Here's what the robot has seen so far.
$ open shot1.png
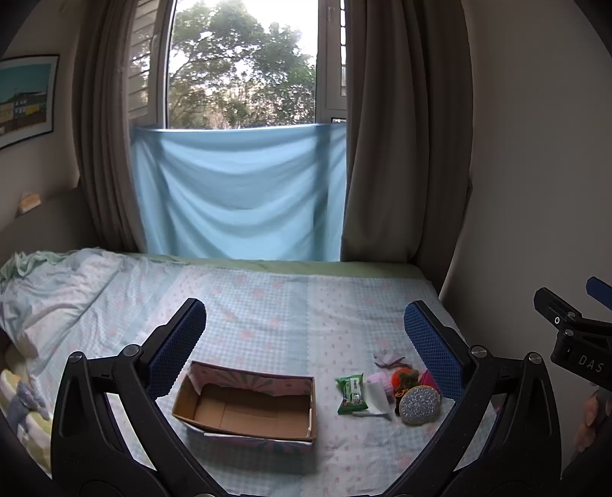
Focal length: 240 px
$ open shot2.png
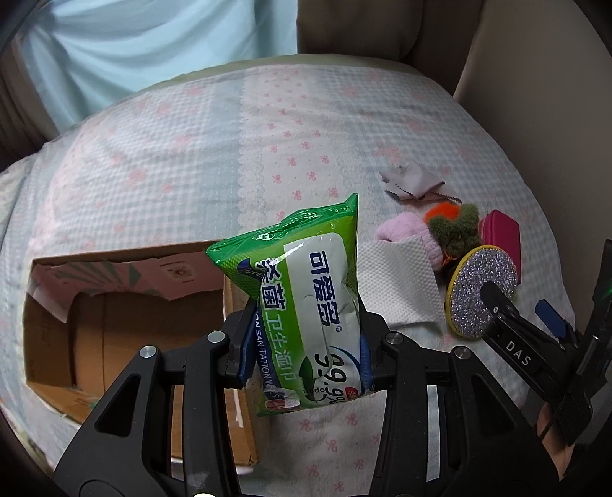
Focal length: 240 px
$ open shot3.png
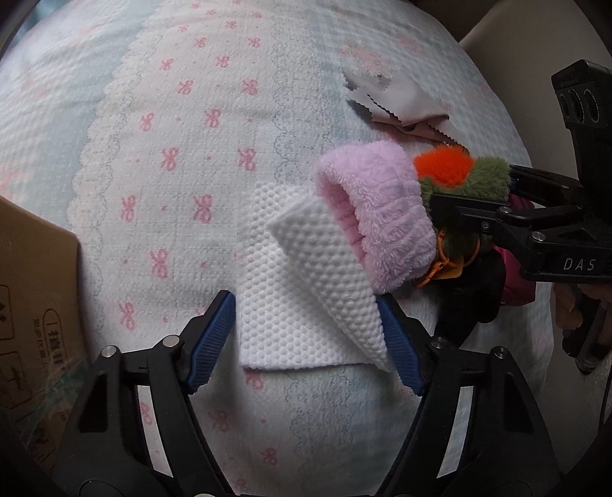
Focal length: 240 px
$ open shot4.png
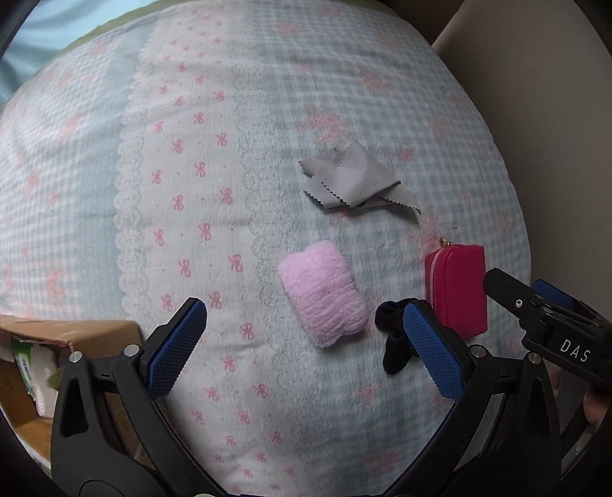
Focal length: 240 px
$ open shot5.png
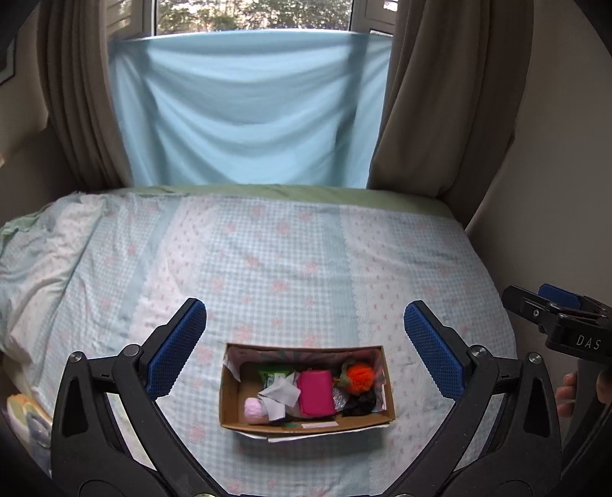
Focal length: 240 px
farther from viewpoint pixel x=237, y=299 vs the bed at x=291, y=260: the bed at x=291, y=260
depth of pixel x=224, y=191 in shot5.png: 34 inches
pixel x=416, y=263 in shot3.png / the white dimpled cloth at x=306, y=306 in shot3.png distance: 2 inches
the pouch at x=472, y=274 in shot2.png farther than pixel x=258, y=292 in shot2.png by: 4 inches
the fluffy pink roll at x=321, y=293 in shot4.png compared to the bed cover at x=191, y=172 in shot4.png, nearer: the fluffy pink roll
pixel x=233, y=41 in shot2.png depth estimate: 25 inches
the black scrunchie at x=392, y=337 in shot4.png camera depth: 7 inches
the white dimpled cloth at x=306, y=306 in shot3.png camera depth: 5 inches
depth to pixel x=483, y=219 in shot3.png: 3 inches
